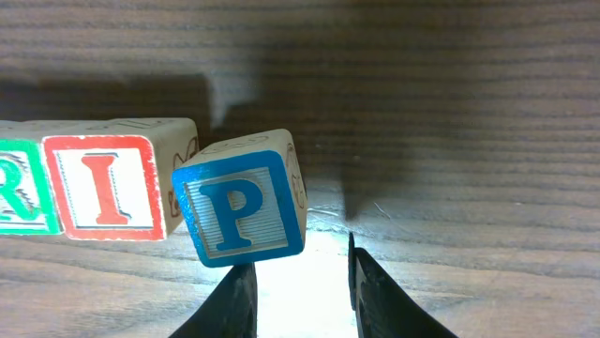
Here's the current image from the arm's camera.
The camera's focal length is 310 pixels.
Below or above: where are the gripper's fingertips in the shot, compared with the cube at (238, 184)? below
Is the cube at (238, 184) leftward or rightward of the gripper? left
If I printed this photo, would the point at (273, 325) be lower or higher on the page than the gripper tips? lower
